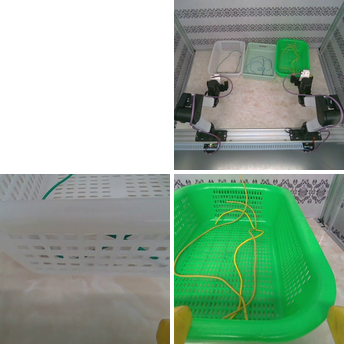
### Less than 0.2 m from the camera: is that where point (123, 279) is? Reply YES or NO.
YES.

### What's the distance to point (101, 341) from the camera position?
The camera is 0.139 m from point (101, 341).

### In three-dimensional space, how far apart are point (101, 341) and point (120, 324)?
I'd say 0.020 m.

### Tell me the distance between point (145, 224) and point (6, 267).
About 0.153 m.

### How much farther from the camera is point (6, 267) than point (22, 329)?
Depth difference is 0.037 m.

